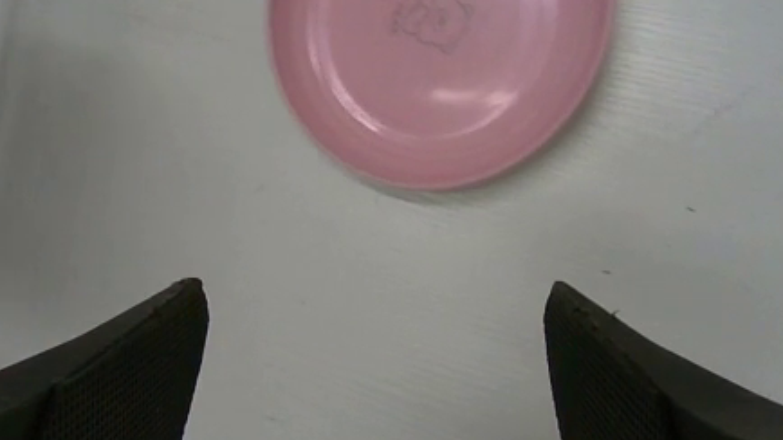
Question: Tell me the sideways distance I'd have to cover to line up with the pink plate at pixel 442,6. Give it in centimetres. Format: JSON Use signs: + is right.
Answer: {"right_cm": 2.7}

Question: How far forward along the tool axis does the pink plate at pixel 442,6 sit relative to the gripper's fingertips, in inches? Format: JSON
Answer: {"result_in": 10.9}

